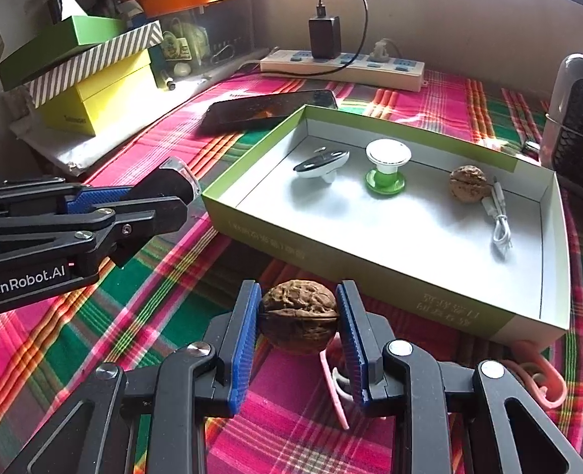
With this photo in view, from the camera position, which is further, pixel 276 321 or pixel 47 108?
pixel 47 108

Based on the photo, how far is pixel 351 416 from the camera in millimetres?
137

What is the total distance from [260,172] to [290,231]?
10.0 cm

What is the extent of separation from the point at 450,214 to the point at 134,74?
492 mm

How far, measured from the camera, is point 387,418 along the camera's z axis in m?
0.134

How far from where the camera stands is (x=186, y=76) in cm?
51.6

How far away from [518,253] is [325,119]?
0.682ft

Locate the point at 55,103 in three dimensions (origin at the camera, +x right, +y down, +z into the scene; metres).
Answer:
(-0.427, -0.228, 0.397)

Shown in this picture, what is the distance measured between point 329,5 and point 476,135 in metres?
0.402

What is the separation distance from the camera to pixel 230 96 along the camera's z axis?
0.411 meters

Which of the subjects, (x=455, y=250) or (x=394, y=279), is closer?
(x=394, y=279)

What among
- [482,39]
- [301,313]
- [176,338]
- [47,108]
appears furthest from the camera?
[47,108]

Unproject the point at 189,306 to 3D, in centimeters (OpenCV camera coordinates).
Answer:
(-6.6, 4.6, 19.1)

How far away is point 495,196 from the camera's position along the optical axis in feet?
0.675

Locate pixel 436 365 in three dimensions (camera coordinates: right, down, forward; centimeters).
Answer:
(3.8, 3.5, 7.2)

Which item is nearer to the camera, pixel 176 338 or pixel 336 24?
pixel 176 338

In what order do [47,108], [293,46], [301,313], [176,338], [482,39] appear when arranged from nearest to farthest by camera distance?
[301,313] < [176,338] < [482,39] < [47,108] < [293,46]

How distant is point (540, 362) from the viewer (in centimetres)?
11.9

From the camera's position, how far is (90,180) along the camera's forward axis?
30.7 centimetres

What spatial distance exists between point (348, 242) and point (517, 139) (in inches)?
10.45

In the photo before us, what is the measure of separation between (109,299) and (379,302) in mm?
188

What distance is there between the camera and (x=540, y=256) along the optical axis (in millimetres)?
176

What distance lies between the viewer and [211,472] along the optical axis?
12.1 cm
